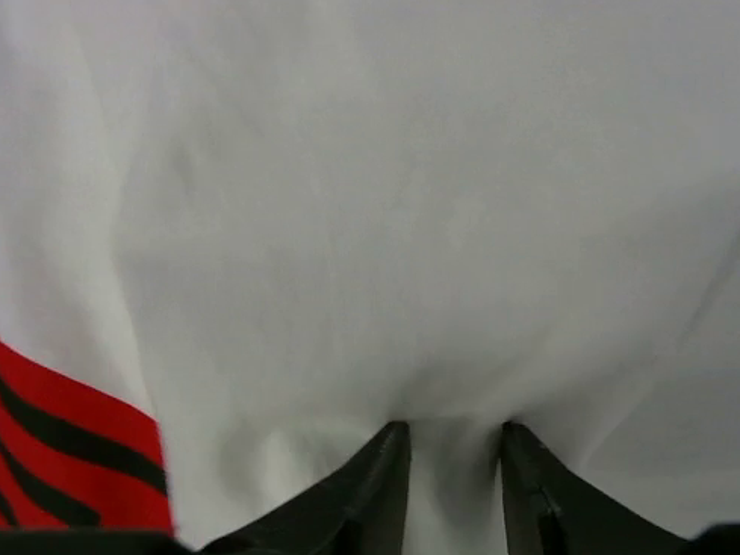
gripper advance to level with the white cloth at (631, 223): 1.2 inches
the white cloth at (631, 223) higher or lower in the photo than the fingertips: higher
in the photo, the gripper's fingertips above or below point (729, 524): above
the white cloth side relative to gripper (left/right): right
